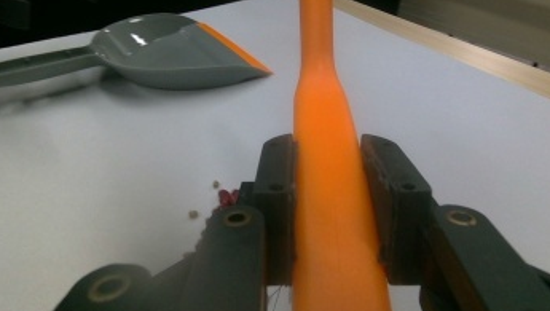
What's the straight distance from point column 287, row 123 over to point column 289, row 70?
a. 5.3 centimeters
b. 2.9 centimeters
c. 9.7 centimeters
c.
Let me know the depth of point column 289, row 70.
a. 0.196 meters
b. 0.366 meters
b.
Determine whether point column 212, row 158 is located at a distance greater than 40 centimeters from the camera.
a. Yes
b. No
b.
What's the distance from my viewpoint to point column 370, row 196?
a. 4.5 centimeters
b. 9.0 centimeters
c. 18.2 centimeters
b.
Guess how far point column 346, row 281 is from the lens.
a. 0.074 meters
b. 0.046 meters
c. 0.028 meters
a.
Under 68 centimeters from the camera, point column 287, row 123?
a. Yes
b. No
a.
